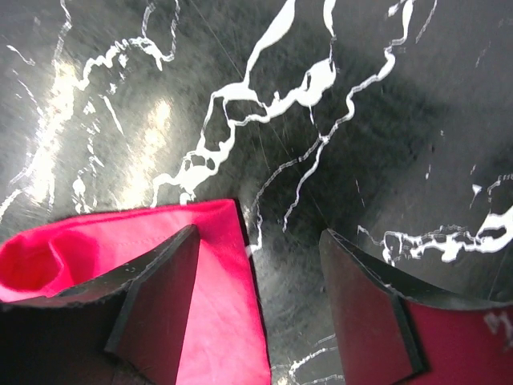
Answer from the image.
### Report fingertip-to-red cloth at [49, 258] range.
4.5 inches.

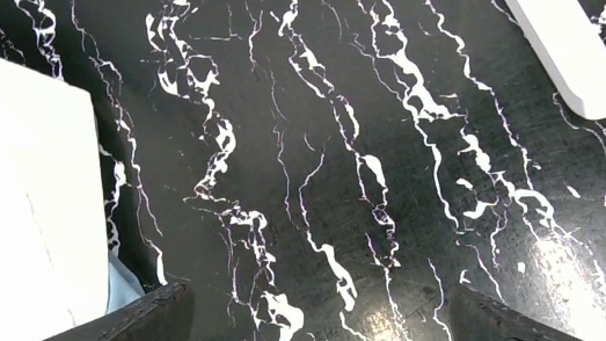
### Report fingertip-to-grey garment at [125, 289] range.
10.5 inches.

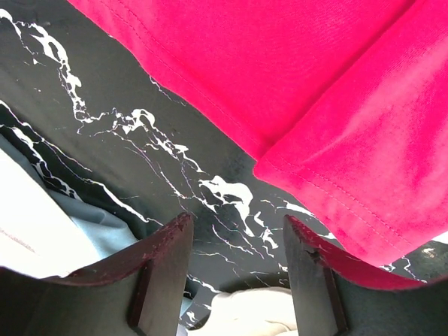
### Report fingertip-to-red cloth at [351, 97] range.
3.2 inches.

